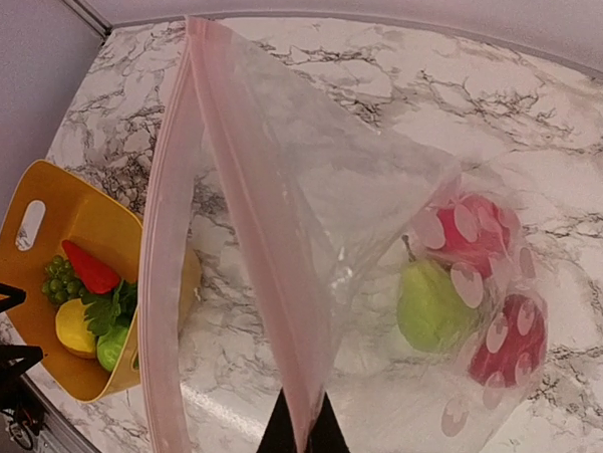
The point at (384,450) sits 29.1 centimeters from the camera.
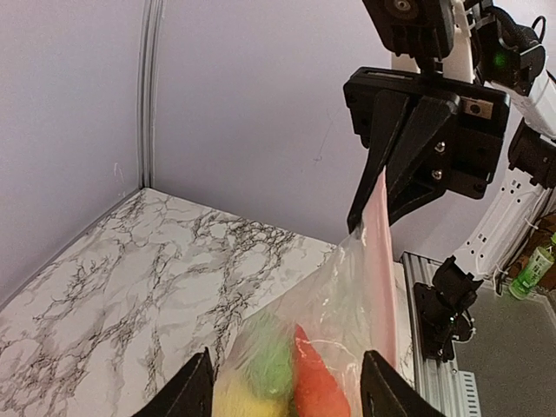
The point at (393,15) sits 10.1 centimeters from the camera.
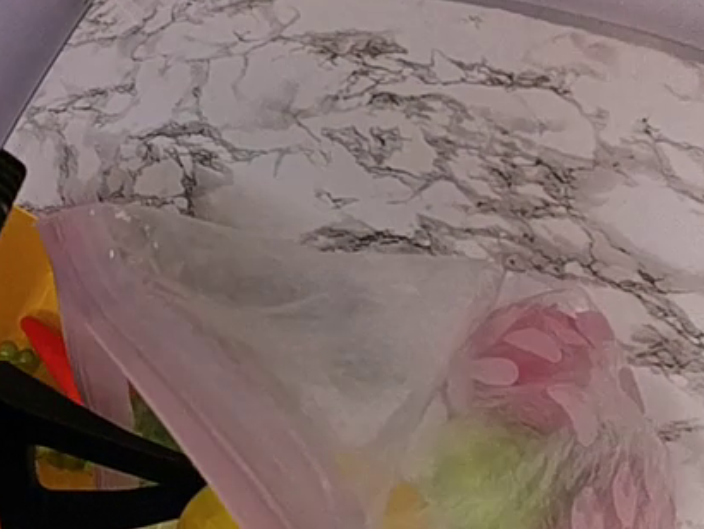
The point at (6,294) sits 47.9 centimeters from the camera.
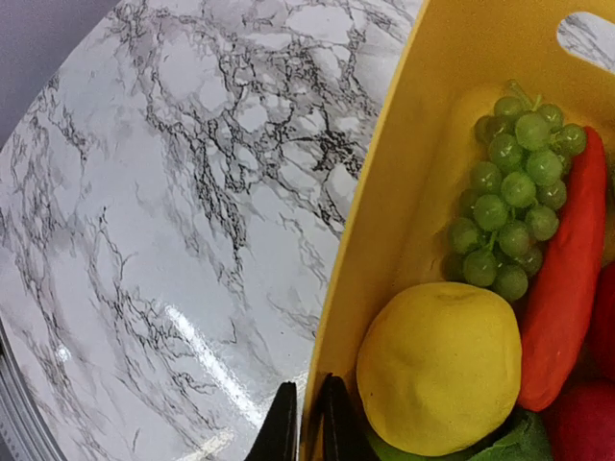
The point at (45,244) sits 26.2 centimeters from the camera.
